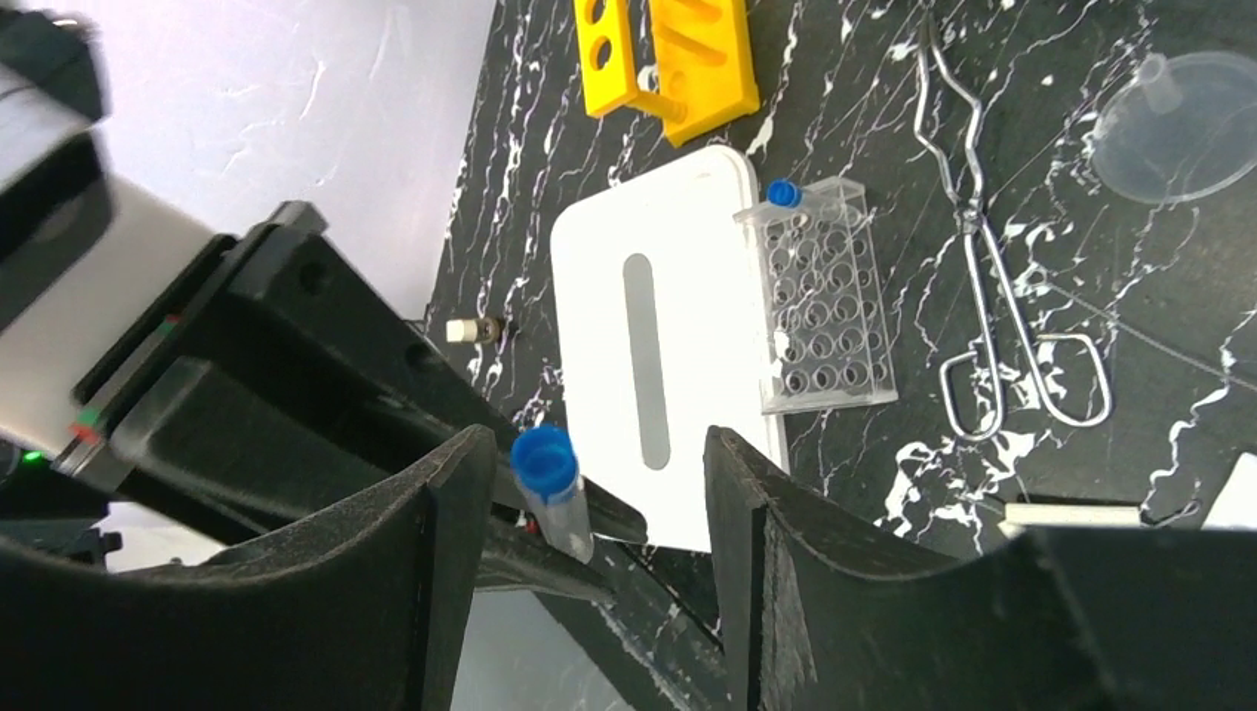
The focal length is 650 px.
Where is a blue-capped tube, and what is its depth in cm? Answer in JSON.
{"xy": [543, 458], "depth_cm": 13.3}
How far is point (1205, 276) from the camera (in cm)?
28.0
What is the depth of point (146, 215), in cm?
14.3
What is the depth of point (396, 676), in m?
0.083
